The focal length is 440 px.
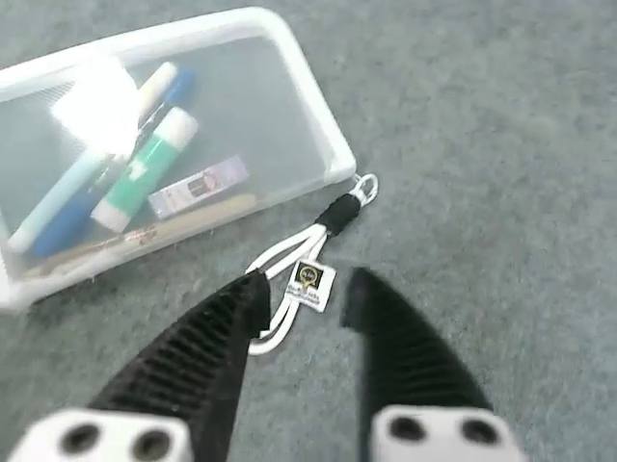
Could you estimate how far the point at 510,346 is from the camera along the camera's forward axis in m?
0.315

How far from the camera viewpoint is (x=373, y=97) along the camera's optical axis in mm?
309

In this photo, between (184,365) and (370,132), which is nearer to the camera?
(184,365)

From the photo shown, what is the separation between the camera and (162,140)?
0.884 feet

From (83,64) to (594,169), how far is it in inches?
14.86

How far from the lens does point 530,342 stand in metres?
0.319

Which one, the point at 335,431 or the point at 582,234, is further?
the point at 582,234

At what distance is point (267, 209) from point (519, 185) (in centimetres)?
19.3

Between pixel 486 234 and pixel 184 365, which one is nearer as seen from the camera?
pixel 184 365

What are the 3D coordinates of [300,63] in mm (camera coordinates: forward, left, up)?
(295, 2, 110)

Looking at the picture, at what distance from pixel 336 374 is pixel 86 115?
8.71 inches

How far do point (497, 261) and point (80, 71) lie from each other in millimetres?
304

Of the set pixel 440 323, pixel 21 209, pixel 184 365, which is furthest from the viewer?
pixel 440 323

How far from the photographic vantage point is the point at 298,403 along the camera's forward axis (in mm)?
275

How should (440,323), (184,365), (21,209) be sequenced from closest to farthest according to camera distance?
1. (184,365)
2. (21,209)
3. (440,323)

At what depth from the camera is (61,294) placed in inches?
9.81

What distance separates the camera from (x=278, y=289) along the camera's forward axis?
0.278 metres

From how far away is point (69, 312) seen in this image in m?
0.249

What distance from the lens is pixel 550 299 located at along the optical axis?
32.7cm

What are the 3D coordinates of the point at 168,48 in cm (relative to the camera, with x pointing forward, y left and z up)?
(27.7, 8.5, 11.2)

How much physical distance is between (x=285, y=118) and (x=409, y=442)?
24.4 cm

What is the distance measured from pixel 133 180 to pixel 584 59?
0.365 meters

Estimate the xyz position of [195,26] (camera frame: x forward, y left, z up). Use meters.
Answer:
(0.282, 0.070, 0.129)
